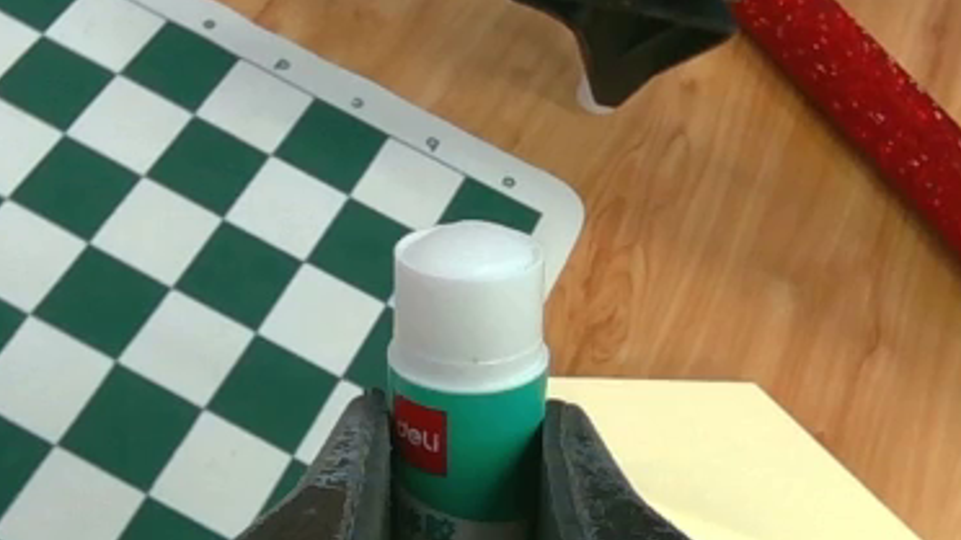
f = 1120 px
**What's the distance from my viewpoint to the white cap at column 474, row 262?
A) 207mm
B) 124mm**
B)

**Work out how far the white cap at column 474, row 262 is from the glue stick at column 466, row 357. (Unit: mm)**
11mm.

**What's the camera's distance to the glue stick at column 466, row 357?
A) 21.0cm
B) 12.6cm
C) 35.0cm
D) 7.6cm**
B)

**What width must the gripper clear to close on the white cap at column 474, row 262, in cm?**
1.7cm.

